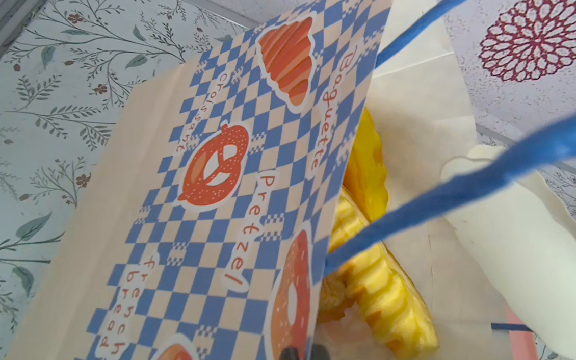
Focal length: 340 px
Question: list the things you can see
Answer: printed paper bag, blue handles, yellow ridged items, floral-patterned surface

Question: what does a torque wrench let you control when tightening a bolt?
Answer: the torque applied

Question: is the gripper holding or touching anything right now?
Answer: I can't tell, since no gripper fingers are clearly visible in the view.

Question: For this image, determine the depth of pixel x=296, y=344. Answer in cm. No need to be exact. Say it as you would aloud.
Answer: Nine centimetres

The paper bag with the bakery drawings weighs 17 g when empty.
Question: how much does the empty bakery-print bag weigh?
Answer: 17 g

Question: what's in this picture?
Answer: A close-up of a blue checkered paper bag with bakery drawings and blue handles, with yellow ridged items visible by its open top.

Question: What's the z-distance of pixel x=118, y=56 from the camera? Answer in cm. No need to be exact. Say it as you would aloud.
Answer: Forty-five centimetres

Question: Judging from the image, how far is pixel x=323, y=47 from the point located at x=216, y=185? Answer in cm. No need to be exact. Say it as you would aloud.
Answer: Eight centimetres

